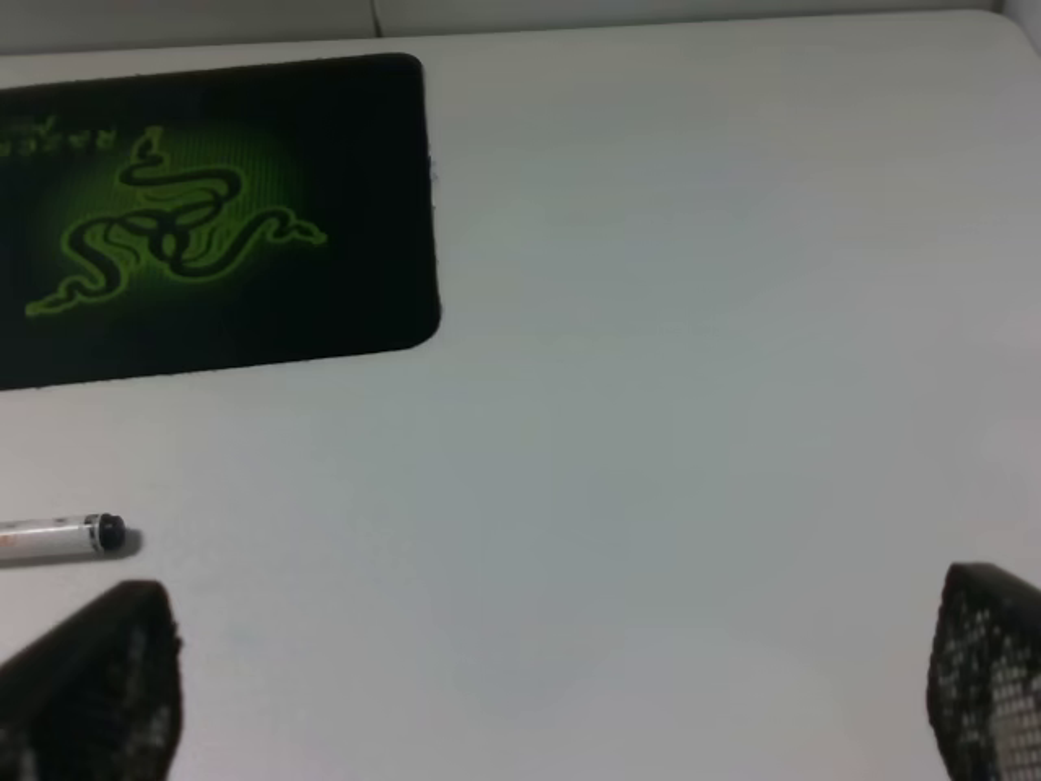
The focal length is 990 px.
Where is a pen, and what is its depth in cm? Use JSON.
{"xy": [67, 537], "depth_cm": 42.1}
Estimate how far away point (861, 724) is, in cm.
36.7
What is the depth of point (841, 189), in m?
0.543
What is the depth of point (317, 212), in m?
0.546
